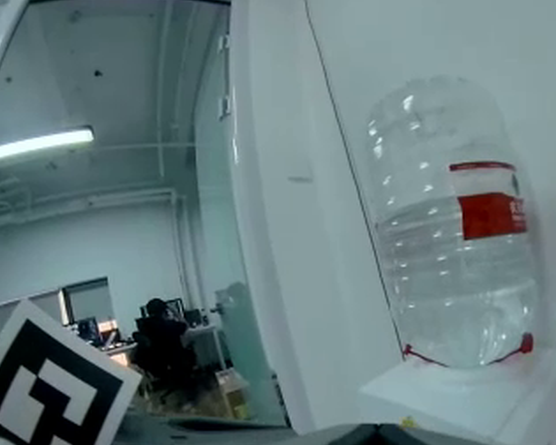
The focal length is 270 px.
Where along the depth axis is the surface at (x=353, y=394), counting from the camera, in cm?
83.3 centimetres
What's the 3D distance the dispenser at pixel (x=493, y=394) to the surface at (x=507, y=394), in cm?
2.0 centimetres
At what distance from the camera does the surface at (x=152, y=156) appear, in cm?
381.3 centimetres
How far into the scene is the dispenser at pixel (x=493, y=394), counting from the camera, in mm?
221 millimetres
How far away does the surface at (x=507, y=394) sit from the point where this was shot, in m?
0.207 metres
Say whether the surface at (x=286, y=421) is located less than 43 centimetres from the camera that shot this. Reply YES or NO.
NO
